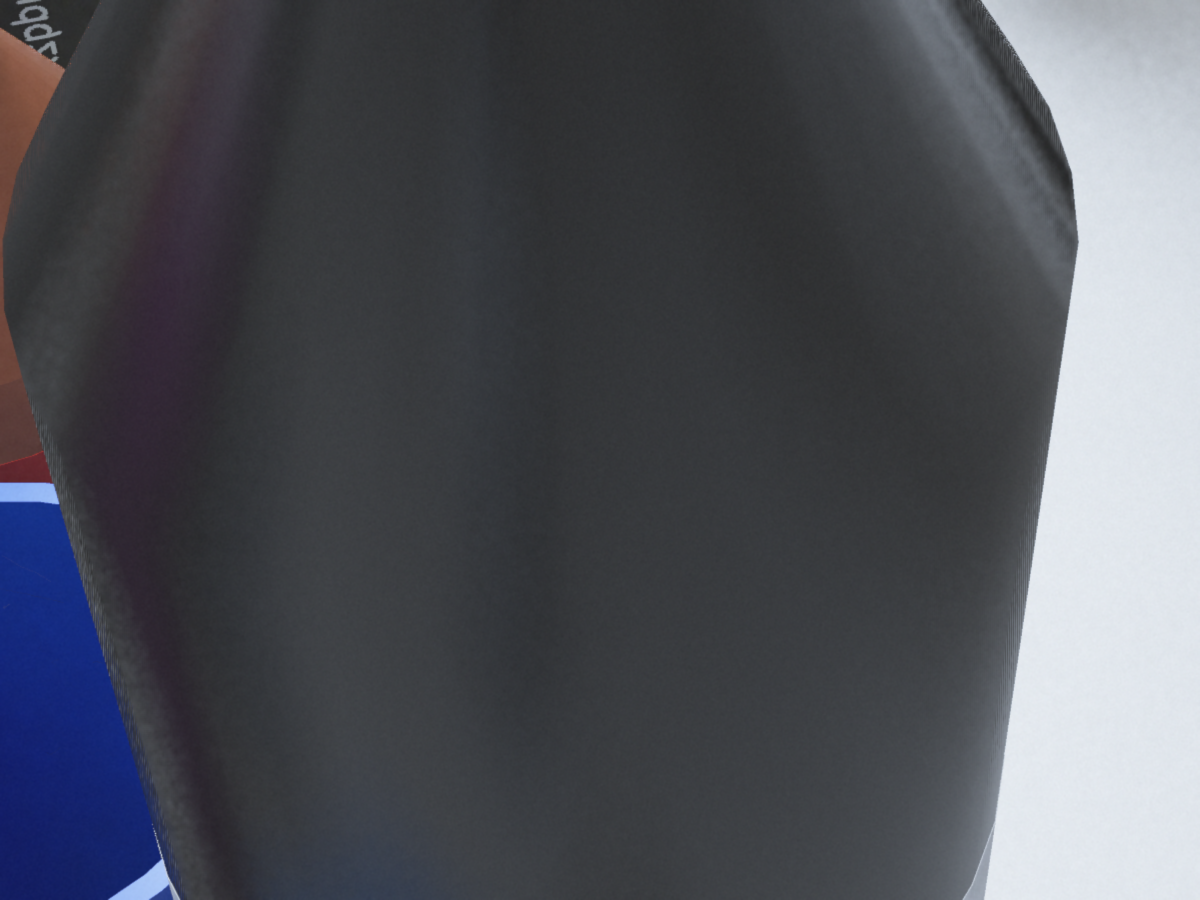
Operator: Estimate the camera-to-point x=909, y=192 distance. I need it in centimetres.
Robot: 21.2
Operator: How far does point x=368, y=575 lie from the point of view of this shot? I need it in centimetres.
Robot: 21.1
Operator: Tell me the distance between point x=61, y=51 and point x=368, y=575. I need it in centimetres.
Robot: 28.4
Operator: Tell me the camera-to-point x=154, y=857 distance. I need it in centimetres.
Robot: 42.7
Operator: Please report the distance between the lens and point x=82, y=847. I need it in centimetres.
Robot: 42.7
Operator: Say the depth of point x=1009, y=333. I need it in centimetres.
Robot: 22.2
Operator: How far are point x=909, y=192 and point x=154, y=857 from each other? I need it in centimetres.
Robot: 24.5
